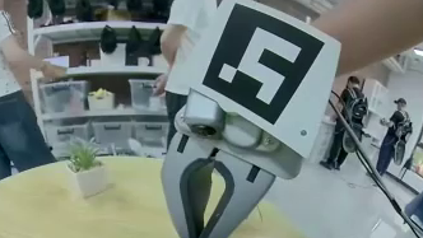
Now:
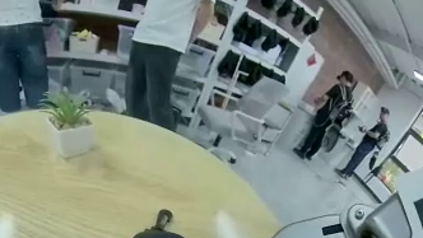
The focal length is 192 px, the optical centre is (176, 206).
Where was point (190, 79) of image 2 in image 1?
hidden
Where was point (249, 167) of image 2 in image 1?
[277, 190]
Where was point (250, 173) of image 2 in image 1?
[282, 198]
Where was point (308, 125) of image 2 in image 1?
[329, 135]
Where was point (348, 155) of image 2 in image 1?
[376, 155]
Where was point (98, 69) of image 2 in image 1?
[118, 122]
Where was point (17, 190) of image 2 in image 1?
[44, 226]
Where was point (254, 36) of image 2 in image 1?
hidden
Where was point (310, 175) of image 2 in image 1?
[342, 184]
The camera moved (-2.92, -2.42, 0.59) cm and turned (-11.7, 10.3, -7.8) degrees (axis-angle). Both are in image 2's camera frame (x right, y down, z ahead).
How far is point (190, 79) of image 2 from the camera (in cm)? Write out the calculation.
Same point in image 1: hidden, so can't triangulate
Estimated depth ≈ 184.4 cm
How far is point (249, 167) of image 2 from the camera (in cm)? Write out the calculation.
Same point in image 1: (277, 190)
Lens distortion: too large to triangulate
Estimated depth ≈ 210.8 cm
